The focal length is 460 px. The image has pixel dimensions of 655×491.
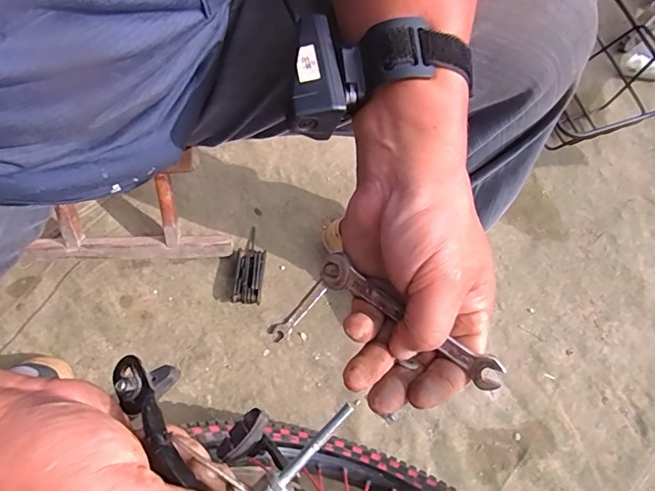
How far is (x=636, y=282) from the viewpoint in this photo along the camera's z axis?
77.3 cm

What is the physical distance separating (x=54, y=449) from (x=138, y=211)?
63.1 cm

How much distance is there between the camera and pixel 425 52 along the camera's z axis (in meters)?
0.256

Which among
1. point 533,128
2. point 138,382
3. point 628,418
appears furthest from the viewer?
point 628,418

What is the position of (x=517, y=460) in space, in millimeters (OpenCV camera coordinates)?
(279, 316, 678)

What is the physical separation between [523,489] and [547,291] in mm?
300

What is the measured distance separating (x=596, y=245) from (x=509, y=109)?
0.559m

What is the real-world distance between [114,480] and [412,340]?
5.80 inches

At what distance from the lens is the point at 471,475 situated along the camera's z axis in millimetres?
664

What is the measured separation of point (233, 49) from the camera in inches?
13.99

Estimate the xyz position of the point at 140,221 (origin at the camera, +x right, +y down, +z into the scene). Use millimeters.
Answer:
(-303, -39, 747)

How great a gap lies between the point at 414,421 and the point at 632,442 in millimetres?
327

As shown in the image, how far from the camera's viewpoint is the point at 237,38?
1.151ft

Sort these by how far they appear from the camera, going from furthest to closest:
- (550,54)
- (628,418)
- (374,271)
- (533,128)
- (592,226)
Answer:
(592,226) > (628,418) > (533,128) > (550,54) > (374,271)

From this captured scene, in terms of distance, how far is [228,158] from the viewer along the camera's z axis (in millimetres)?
793

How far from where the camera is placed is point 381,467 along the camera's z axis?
0.616 m

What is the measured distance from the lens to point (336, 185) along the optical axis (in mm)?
807

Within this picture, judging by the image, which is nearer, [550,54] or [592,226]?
[550,54]

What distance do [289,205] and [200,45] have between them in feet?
1.602

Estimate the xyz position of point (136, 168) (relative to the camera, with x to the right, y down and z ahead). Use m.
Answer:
(-0.132, -0.053, 0.319)

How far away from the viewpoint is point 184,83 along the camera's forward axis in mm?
308

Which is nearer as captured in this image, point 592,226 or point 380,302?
point 380,302

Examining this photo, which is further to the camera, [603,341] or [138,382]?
[603,341]
